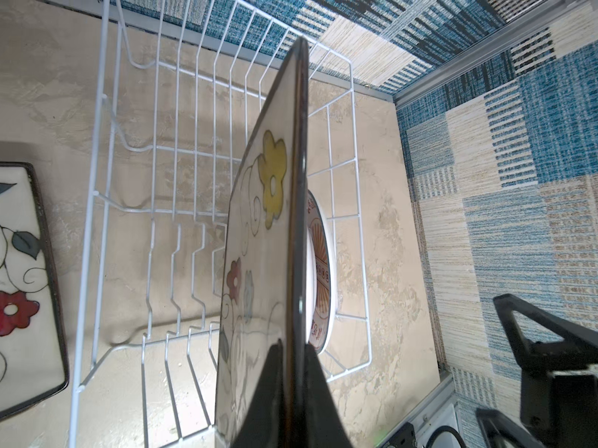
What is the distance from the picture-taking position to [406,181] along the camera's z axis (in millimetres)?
680

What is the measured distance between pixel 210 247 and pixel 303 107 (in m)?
0.31

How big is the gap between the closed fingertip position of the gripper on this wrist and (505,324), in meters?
0.23

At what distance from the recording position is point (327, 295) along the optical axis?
9.77 inches

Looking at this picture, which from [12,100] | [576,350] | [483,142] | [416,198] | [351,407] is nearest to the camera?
[576,350]

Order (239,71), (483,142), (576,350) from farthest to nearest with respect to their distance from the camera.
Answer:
1. (483,142)
2. (239,71)
3. (576,350)

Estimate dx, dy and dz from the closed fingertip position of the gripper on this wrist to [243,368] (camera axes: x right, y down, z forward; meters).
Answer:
(-0.026, 0.021, 0.034)

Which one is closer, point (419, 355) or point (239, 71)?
point (239, 71)

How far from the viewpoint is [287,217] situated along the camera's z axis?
0.09m

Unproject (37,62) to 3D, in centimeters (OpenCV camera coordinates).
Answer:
(-29.9, -17.3, 27.4)

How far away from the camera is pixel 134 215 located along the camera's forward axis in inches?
12.37

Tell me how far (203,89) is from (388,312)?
21.98 inches

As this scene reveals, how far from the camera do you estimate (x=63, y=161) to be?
0.28 meters

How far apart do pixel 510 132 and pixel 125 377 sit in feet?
2.61

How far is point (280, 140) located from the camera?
0.328ft

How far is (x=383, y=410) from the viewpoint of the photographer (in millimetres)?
535

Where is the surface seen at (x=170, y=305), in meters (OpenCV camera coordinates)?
(-0.168, 0.100, 0.327)

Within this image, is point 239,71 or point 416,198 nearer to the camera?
point 239,71

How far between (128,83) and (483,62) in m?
0.72

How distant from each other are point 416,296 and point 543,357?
0.44m

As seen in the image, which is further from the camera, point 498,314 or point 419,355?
point 419,355

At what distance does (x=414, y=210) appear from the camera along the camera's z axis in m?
0.74

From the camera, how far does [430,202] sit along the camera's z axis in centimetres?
70.4

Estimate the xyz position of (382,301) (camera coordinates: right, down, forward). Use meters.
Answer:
(0.186, 0.162, 0.572)

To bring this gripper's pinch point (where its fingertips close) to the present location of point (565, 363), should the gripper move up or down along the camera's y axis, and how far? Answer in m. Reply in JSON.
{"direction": "down", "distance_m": 0.059}

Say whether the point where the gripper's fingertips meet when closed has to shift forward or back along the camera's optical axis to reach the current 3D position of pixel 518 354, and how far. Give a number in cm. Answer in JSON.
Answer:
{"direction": "forward", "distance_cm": 14.0}

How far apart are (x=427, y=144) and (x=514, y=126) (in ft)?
0.62
